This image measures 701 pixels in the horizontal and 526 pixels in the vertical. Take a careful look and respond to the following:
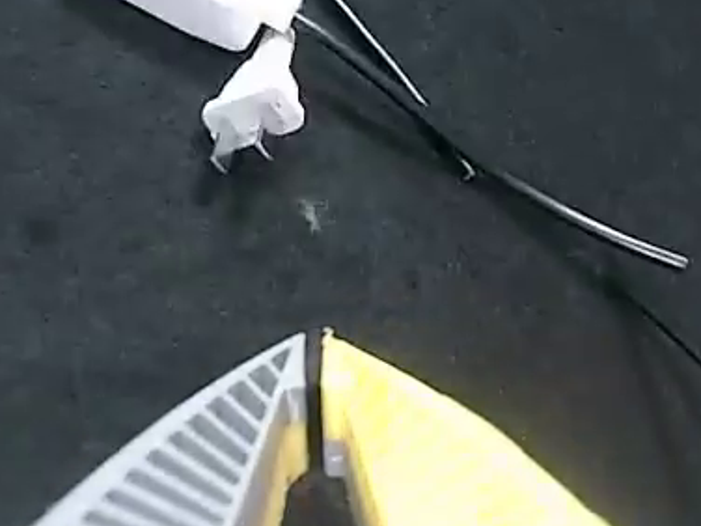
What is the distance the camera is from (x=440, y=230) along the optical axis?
23.0 cm

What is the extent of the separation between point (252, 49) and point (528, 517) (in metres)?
0.169

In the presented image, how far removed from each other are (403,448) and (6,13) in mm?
161

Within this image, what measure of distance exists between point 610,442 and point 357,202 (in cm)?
9.1

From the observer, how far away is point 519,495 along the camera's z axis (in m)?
0.090

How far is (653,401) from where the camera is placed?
0.234 m

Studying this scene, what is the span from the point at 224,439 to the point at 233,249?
0.346 ft

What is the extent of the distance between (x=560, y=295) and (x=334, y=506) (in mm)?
90

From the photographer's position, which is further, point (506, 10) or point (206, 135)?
point (506, 10)

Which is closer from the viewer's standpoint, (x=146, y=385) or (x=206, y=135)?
(x=146, y=385)

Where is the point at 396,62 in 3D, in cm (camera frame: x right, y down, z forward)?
(1.4, -6.0, 24.9)

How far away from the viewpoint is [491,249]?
234 mm

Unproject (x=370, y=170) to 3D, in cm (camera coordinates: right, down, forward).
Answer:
(0.5, -2.5, 22.8)

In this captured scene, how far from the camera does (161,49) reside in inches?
8.58

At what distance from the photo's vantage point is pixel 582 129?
0.269 metres

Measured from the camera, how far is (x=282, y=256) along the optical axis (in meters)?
0.207

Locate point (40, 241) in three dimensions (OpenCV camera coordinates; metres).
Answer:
(-0.067, -0.005, 0.186)

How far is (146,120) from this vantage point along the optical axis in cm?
20.8

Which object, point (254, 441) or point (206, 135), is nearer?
point (254, 441)

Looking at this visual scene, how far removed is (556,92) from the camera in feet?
0.891

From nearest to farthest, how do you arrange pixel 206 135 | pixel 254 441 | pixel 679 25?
pixel 254 441, pixel 206 135, pixel 679 25

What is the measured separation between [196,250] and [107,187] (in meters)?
0.025

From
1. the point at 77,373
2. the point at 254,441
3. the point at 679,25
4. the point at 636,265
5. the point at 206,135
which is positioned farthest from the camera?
the point at 679,25
